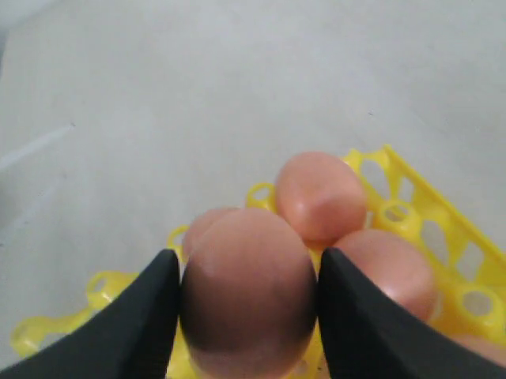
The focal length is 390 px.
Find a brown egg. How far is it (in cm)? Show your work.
Location: (248, 286)
Edge pixels: (181, 292), (315, 295)
Size in pixels = sqrt((315 - 181)**2 + (295 - 292)**2) = 134 px
True size ~ 3.8 cm
Depth = focal length * true size / size in pixels = 390 * 3.8 / 134 = 11.1 cm
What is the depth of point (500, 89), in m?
0.264
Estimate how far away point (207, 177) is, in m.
0.296
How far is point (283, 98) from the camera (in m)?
0.327
